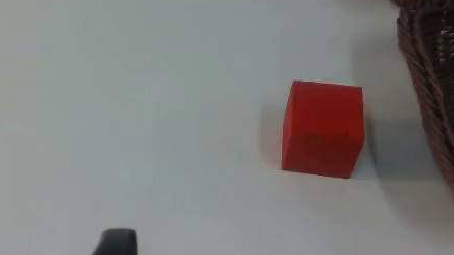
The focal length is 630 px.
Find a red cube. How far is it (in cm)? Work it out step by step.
Location: (323, 128)
Endpoints: (318, 175), (329, 83)
Apparent size = sqrt((329 - 318)^2 + (175 - 83)^2) = 93 px
Physical size ≈ 6.7 cm
Distance from the camera = focal length * physical size / apparent size = 630 * 6.7 / 93 = 45.4 cm
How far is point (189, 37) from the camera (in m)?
0.560
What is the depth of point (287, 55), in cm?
54.4
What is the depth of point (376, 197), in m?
0.451
